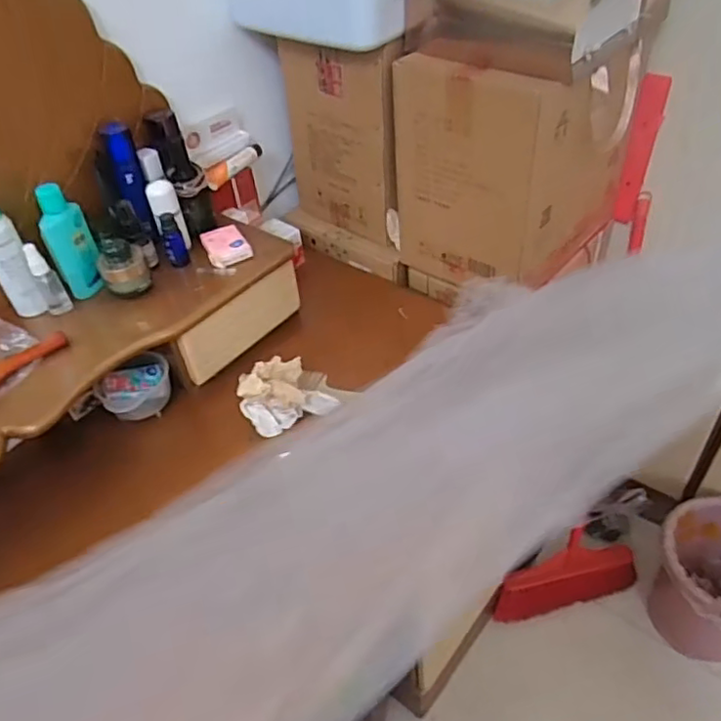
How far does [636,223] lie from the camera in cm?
108.4

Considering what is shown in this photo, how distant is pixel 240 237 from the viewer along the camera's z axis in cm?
88.2

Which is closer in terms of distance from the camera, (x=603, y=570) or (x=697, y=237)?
(x=697, y=237)

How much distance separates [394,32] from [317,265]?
434 mm

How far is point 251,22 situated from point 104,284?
43.8 centimetres

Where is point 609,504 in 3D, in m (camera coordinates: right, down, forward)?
(0.611, 0.354, 1.508)

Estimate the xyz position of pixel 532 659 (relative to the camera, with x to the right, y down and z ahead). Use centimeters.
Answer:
(38.0, 66.0, 135.3)

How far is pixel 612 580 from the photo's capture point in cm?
144.7

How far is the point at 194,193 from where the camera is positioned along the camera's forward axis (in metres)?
0.88

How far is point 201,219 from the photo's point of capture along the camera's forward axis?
3.064 feet

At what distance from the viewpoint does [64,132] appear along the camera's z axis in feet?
2.62

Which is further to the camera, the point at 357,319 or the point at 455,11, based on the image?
the point at 357,319

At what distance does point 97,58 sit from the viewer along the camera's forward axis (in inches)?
31.22

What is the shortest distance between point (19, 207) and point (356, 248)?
52.8cm

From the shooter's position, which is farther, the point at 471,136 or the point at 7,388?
the point at 471,136

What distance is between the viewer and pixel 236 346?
0.90 m

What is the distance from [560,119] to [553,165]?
0.07m

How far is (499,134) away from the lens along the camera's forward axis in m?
0.78

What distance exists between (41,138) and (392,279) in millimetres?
565

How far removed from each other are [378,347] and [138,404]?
1.282 ft

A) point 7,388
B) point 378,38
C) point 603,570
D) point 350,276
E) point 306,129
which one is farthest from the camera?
point 603,570

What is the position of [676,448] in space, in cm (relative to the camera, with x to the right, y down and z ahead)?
(76.0, 21.3, 147.7)

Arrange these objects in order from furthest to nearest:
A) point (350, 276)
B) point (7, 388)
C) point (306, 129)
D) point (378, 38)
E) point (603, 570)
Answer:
1. point (603, 570)
2. point (350, 276)
3. point (306, 129)
4. point (378, 38)
5. point (7, 388)
